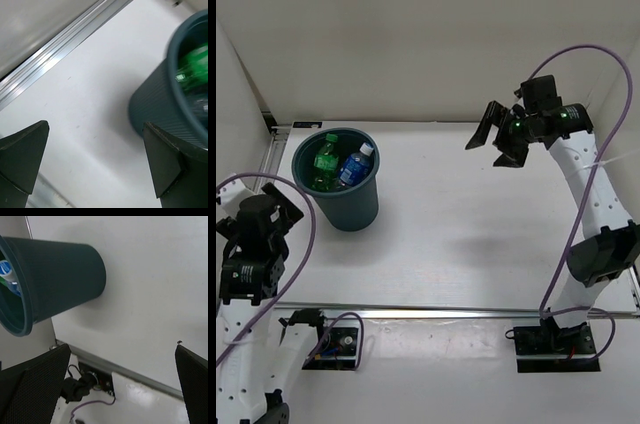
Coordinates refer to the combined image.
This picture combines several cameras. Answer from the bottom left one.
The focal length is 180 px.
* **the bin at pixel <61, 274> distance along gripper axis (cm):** 24.5
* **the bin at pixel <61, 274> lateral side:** left
